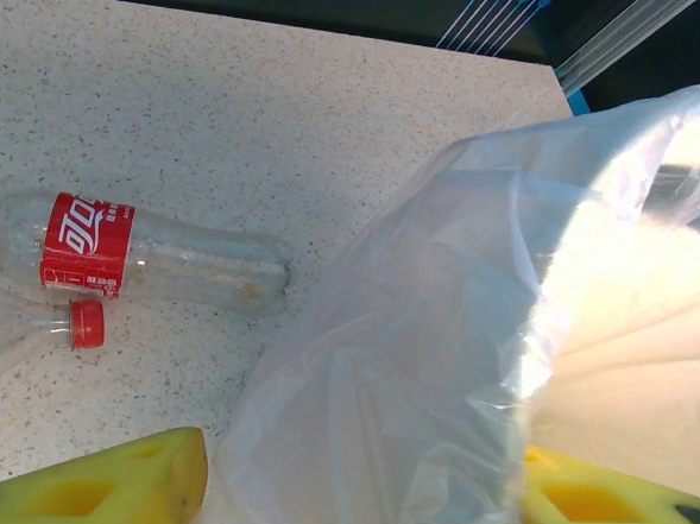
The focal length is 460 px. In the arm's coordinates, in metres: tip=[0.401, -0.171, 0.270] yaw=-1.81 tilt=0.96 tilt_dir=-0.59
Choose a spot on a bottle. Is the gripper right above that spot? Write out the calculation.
Bottle: at (73, 242)
Spot straight below the gripper: (160, 471)
Offset right in the picture: about -0.075 m
Offset up in the picture: about 0.124 m
Picture right, in the arm's axes = (cos(yaw), sin(yaw)) = (cos(-1.81), sin(-1.81)) = (-0.237, -0.972)
Picture up, in the arm's axes = (-sin(yaw), cos(yaw)) = (0.972, -0.237)
Move = offset right * picture right + offset up * picture up = -0.075 * (-0.237, -0.972) + 0.124 * (0.972, -0.237) = (0.138, 0.044) m
Target = tip + move = (0.401, -0.171) + (0.138, 0.044) = (0.539, -0.127) m
Distance to move = sqrt(0.138^2 + 0.044^2) = 0.145 m
Lined up (within 0.02 m)? 0.145 >= 0.02, so no
